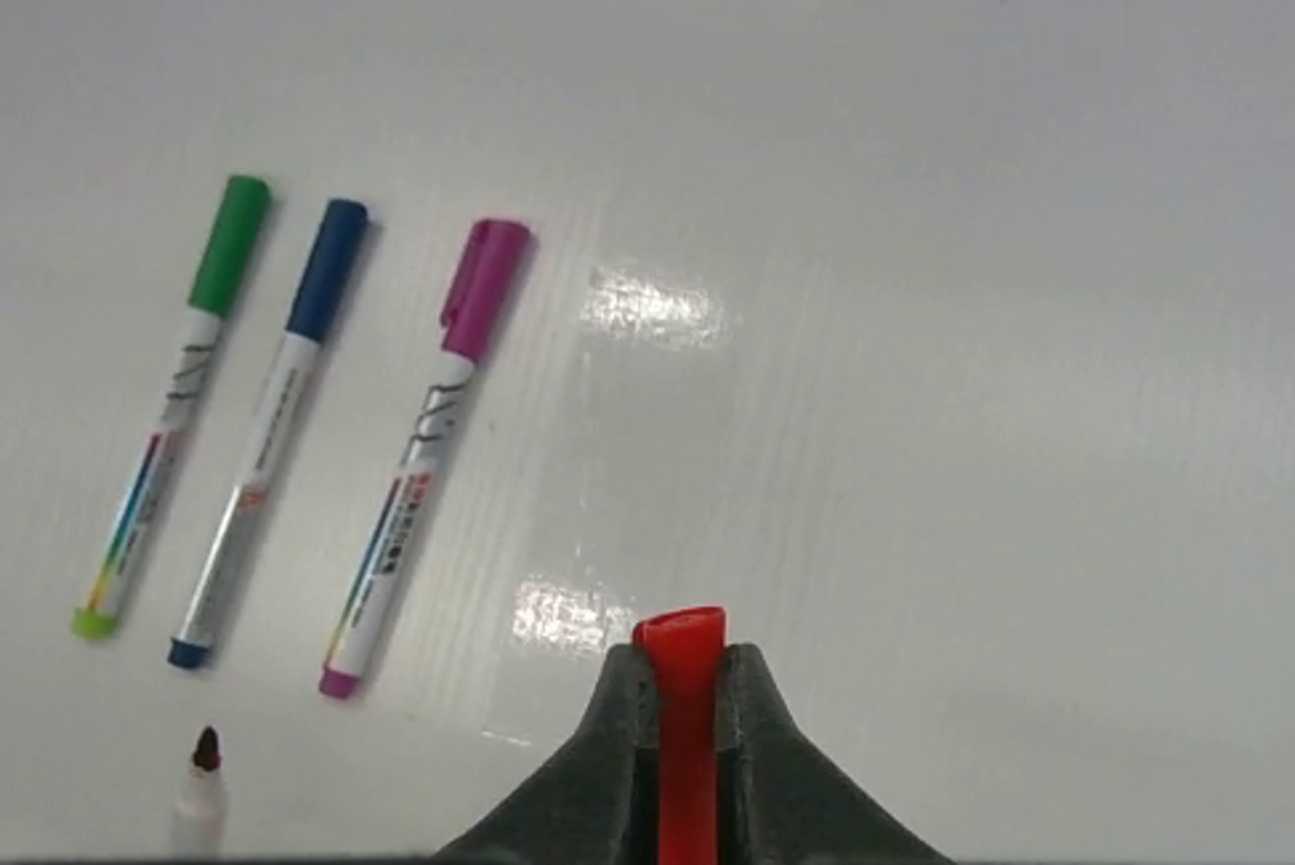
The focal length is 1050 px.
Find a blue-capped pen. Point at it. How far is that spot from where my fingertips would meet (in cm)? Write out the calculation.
Where the fingertips would meet: at (690, 668), depth ≈ 15.0 cm
Blue-capped pen: at (323, 283), depth ≈ 29.8 cm
Forward = object depth - fingertip depth = 29.8 - 15.0 = 14.8 cm
Right of the fingertips ≈ -10.7 cm
Down from the fingertips ≈ -9.4 cm
Total distance = √(forward² + right² + down²) = √(14.8² + (-10.7)² + (-9.4)²) = 20.5 cm
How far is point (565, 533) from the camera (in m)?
0.285
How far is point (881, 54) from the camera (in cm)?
28.7
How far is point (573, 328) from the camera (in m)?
0.292
